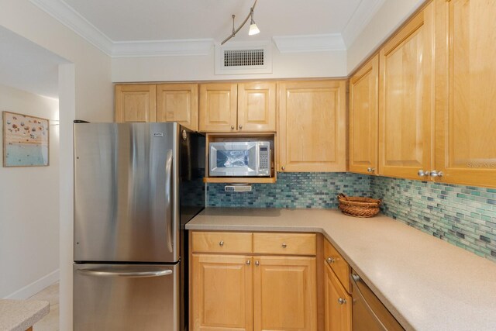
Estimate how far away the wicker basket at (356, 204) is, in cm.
178.0
